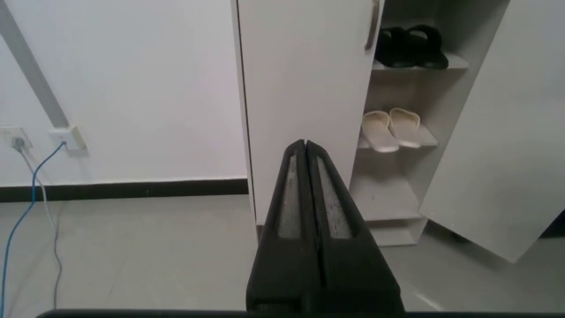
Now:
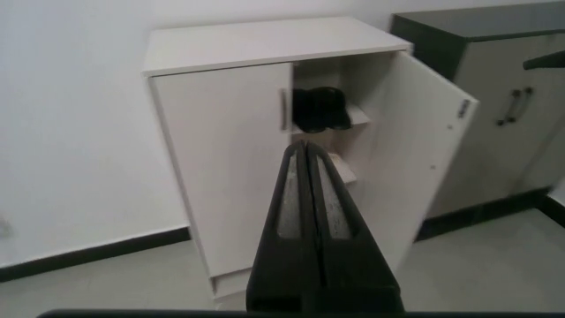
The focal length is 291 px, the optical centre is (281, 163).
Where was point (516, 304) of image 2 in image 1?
out of view
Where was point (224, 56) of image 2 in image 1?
out of view
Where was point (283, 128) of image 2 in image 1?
[368, 48]
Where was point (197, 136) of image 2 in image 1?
[273, 39]
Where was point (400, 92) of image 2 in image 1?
[525, 15]
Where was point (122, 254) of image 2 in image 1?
[177, 195]
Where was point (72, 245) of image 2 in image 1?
[135, 176]
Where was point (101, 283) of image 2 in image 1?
[154, 217]
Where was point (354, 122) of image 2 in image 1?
[450, 66]
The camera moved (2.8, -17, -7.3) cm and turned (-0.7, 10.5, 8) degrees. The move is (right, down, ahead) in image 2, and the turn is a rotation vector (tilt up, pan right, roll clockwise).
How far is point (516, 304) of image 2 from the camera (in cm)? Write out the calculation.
In image 1: out of view, so can't triangulate
Estimated depth ≈ 105.2 cm
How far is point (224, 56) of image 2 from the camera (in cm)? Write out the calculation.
In image 1: out of view, so can't triangulate
Estimated depth ≈ 53.8 cm
